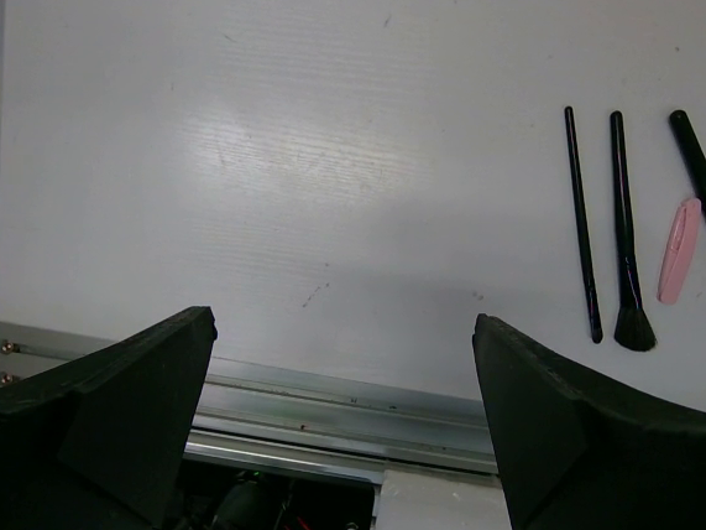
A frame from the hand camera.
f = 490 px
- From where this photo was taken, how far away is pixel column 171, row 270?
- 38.7 centimeters
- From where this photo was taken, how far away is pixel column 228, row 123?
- 36.8 centimeters
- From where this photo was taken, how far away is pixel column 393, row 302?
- 37.6 centimeters
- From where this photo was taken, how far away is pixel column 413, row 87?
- 35.4 centimeters
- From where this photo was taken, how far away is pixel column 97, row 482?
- 8.7 centimeters
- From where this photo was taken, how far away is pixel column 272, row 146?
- 36.8 centimeters
